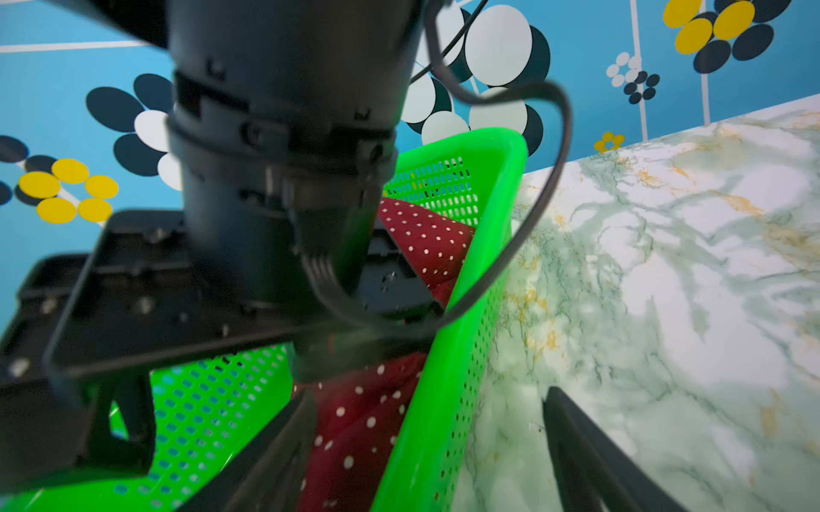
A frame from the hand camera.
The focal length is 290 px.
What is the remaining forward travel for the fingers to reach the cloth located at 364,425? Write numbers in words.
two centimetres
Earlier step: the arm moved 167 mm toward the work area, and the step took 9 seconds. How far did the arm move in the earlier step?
The arm moved 167 mm in the earlier step.
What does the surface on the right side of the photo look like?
White and green marble pattern
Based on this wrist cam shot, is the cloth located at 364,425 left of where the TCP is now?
yes
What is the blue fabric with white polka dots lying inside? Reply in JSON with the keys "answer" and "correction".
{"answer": "a green plastic basket", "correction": "The polka-dot fabric is dark red, not blue."}
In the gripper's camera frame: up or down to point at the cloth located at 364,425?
down
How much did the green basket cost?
I can't tell the basket's price from a photo.
